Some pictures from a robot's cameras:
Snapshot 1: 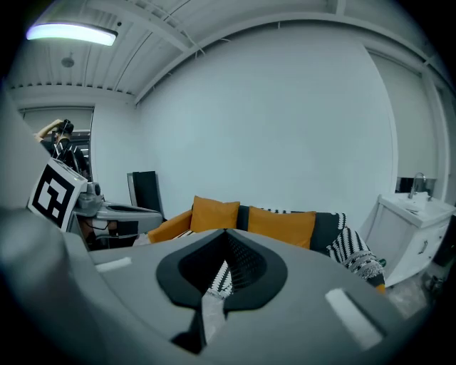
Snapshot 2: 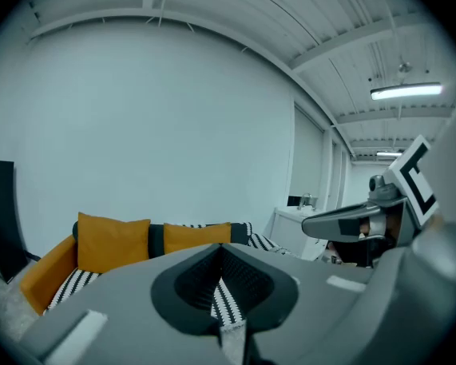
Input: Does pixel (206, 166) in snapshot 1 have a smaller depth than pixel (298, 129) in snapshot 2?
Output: Yes.
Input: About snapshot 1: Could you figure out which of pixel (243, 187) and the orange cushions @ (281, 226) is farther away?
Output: pixel (243, 187)
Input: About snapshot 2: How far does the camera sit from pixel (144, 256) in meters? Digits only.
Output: 0.58
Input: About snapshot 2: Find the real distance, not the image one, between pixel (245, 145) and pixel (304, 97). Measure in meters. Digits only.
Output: 1.63
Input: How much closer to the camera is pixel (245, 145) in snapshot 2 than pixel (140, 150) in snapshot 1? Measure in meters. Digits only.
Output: 0.82
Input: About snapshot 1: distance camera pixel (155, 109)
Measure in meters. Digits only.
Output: 1.51
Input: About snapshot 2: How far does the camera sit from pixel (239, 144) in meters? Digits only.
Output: 1.08
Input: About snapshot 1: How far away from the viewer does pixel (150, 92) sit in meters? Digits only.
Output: 1.55
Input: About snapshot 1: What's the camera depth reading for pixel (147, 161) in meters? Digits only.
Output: 1.80
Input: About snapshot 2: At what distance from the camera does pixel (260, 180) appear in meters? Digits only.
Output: 1.23
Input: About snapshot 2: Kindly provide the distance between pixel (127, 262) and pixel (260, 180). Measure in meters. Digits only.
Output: 1.29
